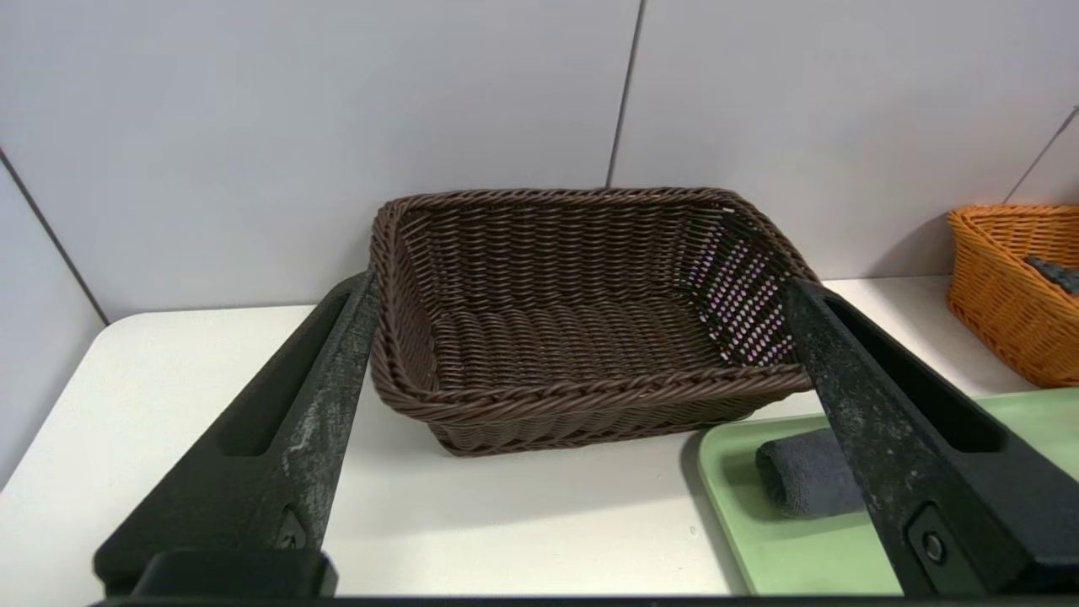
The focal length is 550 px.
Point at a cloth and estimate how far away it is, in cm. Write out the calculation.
Pixel: (805, 472)
Opposite edges: (797, 434), (818, 518)
Apparent size = sqrt((818 - 797)^2 + (518 - 434)^2) = 87 px
Real size: about 4.9 cm
Distance from the camera = focal length * real size / apparent size = 550 * 4.9 / 87 = 31.0 cm
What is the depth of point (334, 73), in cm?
34.2
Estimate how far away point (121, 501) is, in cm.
32.2
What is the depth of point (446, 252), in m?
0.424
